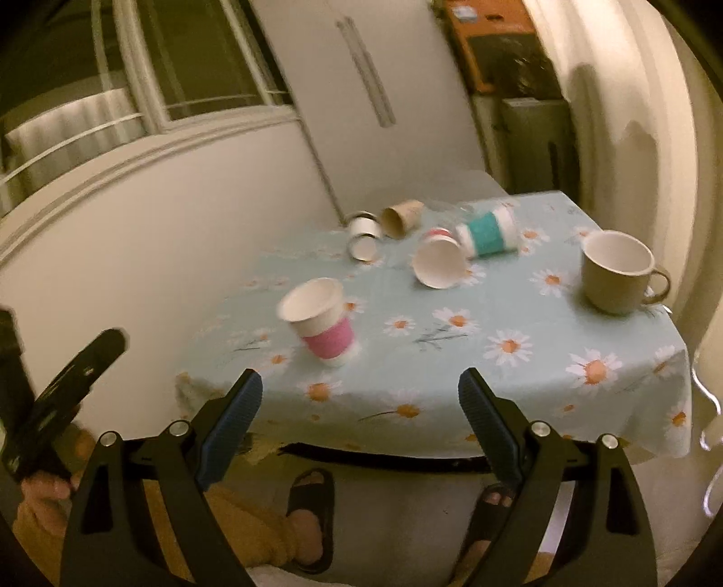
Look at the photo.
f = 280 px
- Which direction would be a mistaken instruction for sliding from the pink-banded paper cup at 312,308 over to the teal-banded cup at 490,233 in this image, right or left?
- Left
- If a reach ended at the pink-banded paper cup at 312,308 instead of the red-banded paper cup at 438,263, which way must the arm go to fix it, right or left?
- Right
- If the image were mistakenly rotated 180 degrees, which side of centre would the teal-banded cup at 490,233 land on, right or left?
- Left
